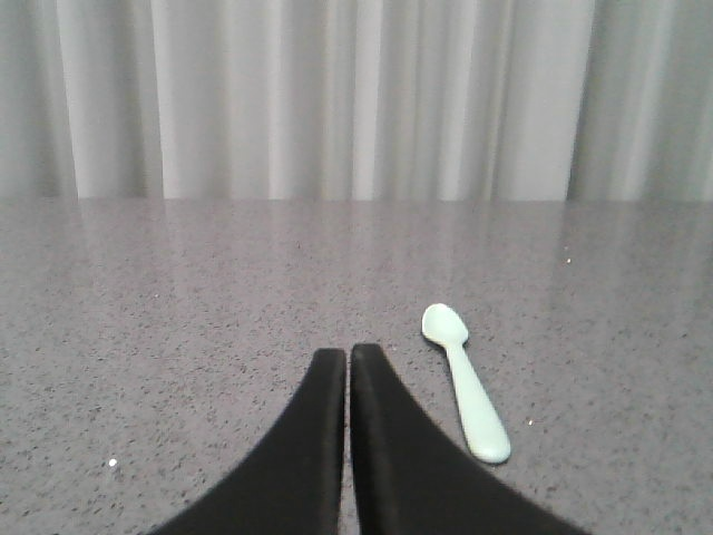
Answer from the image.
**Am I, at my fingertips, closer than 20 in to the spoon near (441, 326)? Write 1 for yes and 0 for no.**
1

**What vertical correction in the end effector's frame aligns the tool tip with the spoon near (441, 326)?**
down: 5.1 in

